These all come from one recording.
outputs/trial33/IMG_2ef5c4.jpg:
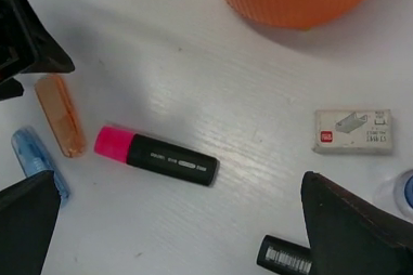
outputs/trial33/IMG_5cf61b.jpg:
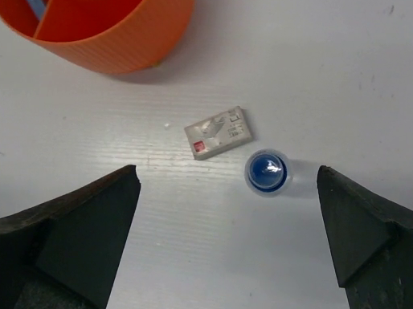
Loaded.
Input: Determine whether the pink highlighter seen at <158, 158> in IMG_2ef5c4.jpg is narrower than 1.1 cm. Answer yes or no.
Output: no
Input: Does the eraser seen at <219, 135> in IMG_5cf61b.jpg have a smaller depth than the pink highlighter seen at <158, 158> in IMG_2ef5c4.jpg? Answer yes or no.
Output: yes
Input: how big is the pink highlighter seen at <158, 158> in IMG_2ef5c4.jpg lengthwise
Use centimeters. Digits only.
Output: 10.9
